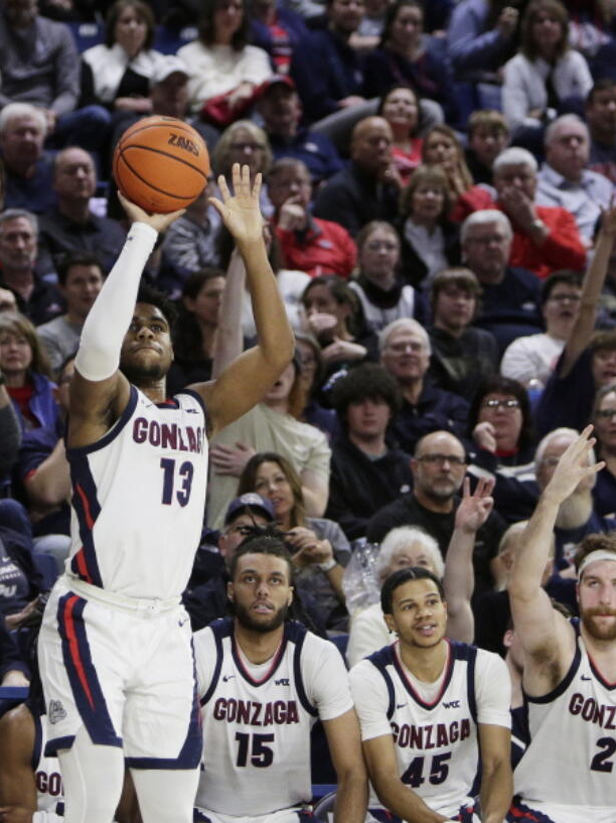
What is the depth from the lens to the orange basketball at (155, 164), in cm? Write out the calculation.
Edge pixels: (112, 164), (210, 164)
Actual size parallel to the image plane ≈ 30.0 cm
Size in pixels = 210 − 112 = 98 px
Focal length ≈ 3820 px
Distance = focal length × actual size / size in pixels = 3820 × 30.0 / 98 = 1169.4 cm
